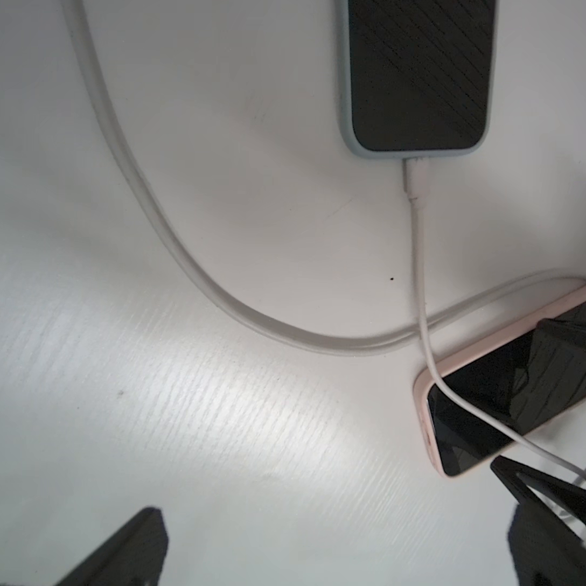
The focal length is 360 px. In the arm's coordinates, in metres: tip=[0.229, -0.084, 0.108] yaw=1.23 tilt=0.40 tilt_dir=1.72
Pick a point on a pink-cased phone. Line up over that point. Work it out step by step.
Pink-cased phone: at (563, 305)
Spot straight below the gripper: (275, 362)
Gap right in the picture: about 0.184 m
Gap up in the picture: about 0.012 m
Picture right, in the arm's axes = (cos(yaw), sin(yaw)) = (cos(1.23), sin(1.23)) = (0.334, 0.942)
Picture up, in the arm's axes = (-sin(yaw), cos(yaw)) = (-0.942, 0.334)
Move = gap right * picture right + gap up * picture up = 0.184 * (0.334, 0.942) + 0.012 * (-0.942, 0.334) = (0.050, 0.177) m
Target = tip + move = (0.229, -0.084) + (0.050, 0.177) = (0.279, 0.093) m
Distance to move = sqrt(0.050^2 + 0.177^2) = 0.184 m
Lined up before moving (within 0.02 m)? 0.184 >= 0.02, so no
